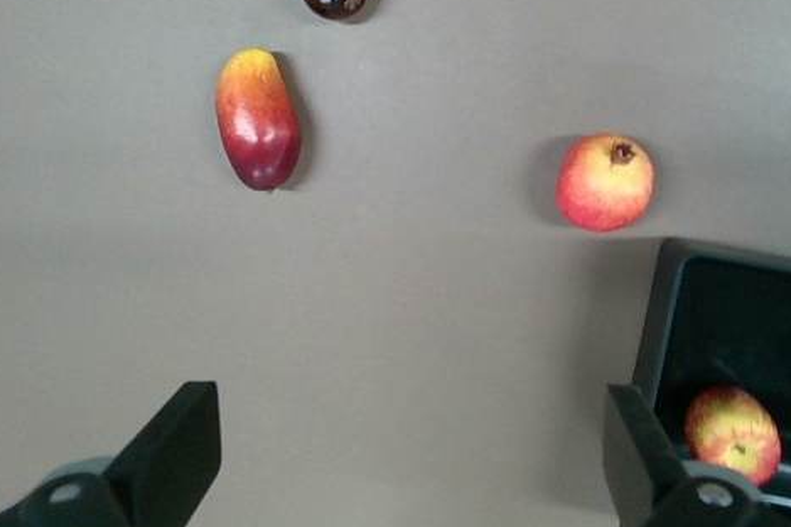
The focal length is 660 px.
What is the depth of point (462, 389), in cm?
60.3
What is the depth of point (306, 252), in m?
0.61
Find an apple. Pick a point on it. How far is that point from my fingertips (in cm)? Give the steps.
Where the fingertips would meet: pixel (411, 418), depth ≈ 16.4 cm
Apple: pixel (606, 173), depth ≈ 49.6 cm
Ahead = object depth - fingertip depth = 49.6 - 16.4 = 33.2 cm
Right of the fingertips ≈ 12.7 cm
Down from the fingertips ≈ -6.1 cm
Straight-line distance = √(ahead² + right² + down²) = √(33.2² + 12.7² + (-6.1)²) = 36.1 cm
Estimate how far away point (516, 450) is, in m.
0.60
